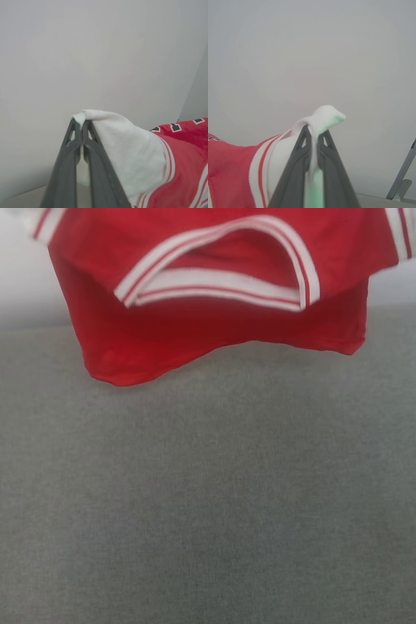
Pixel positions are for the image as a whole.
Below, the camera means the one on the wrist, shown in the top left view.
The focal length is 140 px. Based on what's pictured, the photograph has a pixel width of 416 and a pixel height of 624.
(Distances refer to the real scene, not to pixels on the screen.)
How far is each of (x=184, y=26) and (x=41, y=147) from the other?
2.346 ft

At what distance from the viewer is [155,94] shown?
671mm

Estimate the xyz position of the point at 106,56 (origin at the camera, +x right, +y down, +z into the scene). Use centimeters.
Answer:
(0.8, -15.9, 48.1)

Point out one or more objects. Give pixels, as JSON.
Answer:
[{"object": "garment", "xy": [200, 144]}]

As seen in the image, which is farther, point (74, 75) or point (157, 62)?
point (157, 62)

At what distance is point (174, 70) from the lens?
65.2 centimetres

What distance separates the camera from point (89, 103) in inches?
20.92

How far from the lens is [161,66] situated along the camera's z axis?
607 millimetres

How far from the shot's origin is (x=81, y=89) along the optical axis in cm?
49.2

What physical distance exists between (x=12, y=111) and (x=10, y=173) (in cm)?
29.1

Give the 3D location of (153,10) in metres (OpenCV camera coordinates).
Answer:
(0.165, -0.312, 0.490)

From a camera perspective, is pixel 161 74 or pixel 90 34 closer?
pixel 90 34

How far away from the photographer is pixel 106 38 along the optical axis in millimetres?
454

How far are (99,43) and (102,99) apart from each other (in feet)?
0.68

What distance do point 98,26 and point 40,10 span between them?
0.17m

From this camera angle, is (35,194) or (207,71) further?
(207,71)

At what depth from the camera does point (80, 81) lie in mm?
475

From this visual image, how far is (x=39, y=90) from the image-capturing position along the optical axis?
0.42 metres
